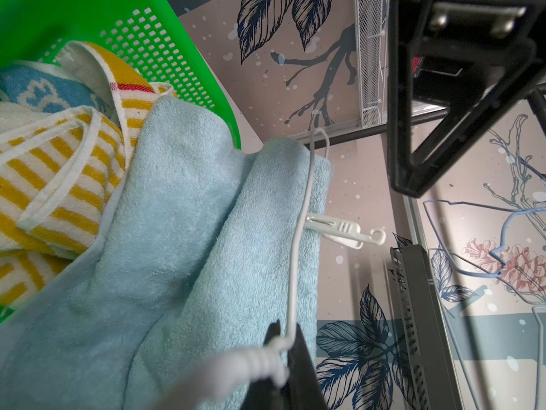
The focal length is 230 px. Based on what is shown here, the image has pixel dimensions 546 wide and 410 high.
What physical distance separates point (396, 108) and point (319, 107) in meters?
0.666

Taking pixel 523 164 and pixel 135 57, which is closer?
pixel 135 57

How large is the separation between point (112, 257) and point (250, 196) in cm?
11.6

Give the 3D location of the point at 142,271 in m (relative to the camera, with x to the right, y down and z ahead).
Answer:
(-0.108, 0.051, 0.197)

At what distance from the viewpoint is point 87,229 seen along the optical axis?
176mm

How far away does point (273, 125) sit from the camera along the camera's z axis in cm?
78.8

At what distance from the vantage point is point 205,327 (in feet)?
0.565

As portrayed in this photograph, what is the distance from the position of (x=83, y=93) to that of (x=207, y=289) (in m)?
0.220

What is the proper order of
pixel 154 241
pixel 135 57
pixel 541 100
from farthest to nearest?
pixel 541 100 > pixel 135 57 > pixel 154 241

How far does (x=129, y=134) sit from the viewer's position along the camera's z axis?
20.9cm

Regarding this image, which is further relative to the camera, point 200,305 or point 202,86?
point 202,86

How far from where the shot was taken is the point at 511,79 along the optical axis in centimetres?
8.0

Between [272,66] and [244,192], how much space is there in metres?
0.503

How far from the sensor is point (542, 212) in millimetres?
530

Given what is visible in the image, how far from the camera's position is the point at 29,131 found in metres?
0.173

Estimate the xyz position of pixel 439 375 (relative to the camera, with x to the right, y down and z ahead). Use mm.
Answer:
(288, 274, 385)

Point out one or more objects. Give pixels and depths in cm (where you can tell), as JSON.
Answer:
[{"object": "white hanger", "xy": [259, 360]}, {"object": "striped towel", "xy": [29, 178], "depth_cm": 16.6}]

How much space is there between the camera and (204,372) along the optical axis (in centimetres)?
6.8
